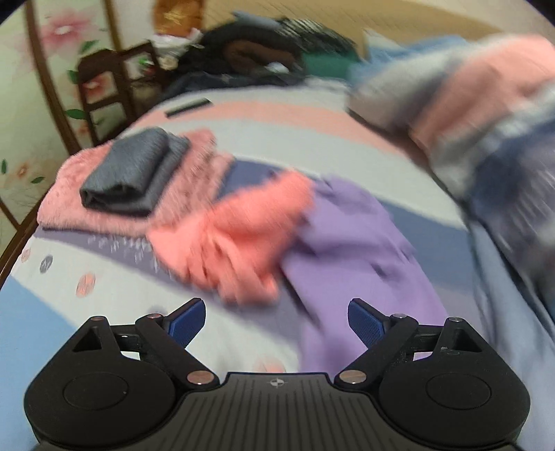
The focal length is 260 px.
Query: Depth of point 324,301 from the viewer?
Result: 237mm.
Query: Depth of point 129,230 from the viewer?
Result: 339mm.
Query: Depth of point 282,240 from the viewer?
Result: 242mm.
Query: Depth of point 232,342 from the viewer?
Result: 251mm.
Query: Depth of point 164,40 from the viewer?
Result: 1110mm.
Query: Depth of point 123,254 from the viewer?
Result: 331mm.
